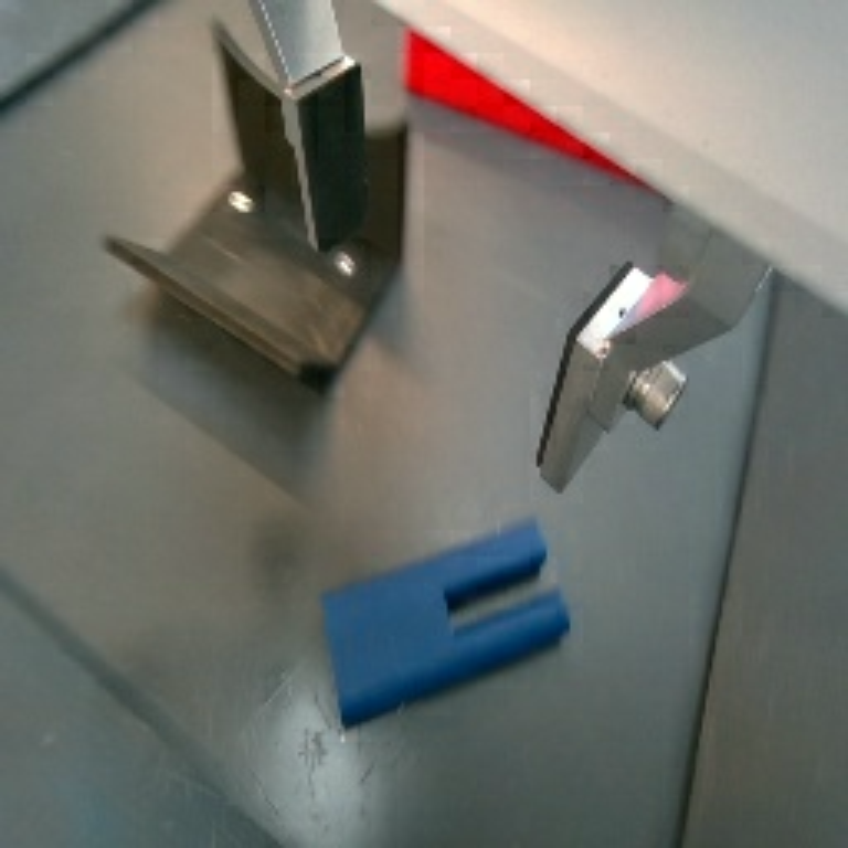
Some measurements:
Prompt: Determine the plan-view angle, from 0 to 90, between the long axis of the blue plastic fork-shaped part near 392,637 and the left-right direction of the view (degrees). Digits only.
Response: 17

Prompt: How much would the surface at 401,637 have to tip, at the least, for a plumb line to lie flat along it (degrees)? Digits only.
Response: 90

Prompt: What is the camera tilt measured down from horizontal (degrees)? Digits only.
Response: 57

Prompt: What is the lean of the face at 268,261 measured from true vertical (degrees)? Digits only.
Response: 90

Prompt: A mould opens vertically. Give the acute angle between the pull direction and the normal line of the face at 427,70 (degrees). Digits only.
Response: 89

